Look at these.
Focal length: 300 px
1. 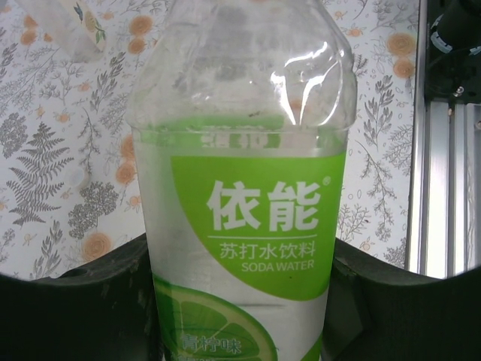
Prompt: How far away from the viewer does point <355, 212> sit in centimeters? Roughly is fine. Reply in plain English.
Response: It's roughly 36 cm from the lens.

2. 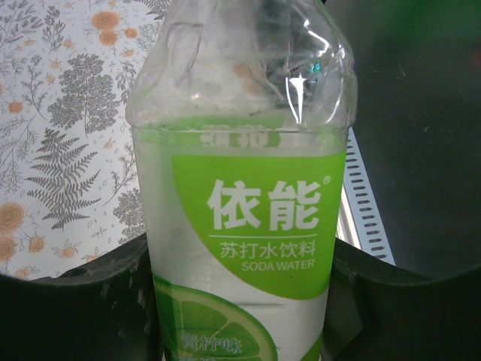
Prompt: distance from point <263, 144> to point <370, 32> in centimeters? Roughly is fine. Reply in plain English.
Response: Somewhere around 61 cm.

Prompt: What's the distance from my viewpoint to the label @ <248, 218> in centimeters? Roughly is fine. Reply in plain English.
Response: Estimated at 7 cm.

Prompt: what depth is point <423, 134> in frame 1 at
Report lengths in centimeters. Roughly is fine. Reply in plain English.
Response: I'd estimate 38 cm.

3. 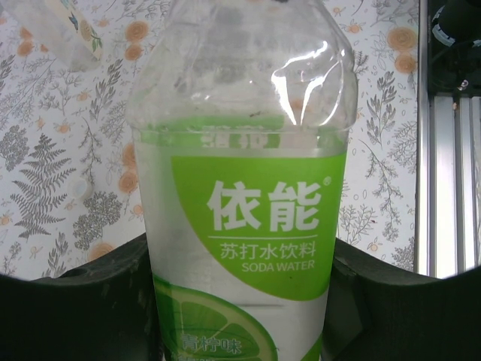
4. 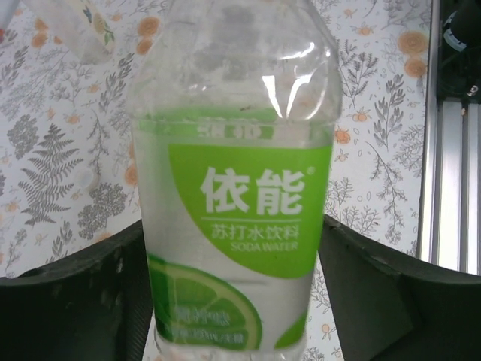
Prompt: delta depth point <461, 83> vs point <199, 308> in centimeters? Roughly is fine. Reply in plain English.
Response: Estimated 29 cm.

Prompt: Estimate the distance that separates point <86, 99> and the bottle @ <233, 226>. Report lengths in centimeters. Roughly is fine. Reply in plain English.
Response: The distance is about 48 cm.

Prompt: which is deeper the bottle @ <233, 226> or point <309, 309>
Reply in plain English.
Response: Point <309, 309> is the farther one.

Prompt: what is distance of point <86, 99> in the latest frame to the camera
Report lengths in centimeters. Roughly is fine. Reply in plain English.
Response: That's 46 cm.

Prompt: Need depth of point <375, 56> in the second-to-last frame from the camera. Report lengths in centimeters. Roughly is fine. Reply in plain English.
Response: Roughly 41 cm from the viewpoint.

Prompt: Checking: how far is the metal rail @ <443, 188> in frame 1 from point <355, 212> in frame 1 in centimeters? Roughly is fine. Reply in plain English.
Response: ~11 cm

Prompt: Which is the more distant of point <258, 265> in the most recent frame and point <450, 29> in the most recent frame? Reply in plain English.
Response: Point <450, 29> in the most recent frame sits farther back.

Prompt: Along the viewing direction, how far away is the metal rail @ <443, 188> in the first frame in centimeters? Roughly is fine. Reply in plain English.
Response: Estimated at 36 cm.

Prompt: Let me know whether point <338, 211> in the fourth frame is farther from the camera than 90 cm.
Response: Nope.

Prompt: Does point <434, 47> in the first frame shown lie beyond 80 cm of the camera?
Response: Nope.

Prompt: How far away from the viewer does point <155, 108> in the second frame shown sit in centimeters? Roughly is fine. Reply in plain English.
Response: 7 cm, roughly.

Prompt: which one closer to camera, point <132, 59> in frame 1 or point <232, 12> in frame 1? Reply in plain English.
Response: Closer: point <232, 12> in frame 1

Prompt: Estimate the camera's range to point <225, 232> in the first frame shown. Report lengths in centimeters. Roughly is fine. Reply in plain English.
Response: Approximately 7 cm.

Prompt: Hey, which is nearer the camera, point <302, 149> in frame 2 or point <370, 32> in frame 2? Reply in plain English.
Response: point <302, 149> in frame 2

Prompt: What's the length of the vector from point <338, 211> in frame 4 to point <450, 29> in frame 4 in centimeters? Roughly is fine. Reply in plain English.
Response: That's roughly 29 cm.

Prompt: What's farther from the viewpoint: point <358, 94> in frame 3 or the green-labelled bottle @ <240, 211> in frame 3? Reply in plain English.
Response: Point <358, 94> in frame 3 is further away.

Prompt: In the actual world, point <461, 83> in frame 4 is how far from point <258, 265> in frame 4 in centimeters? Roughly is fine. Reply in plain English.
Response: I'd say 43 cm.

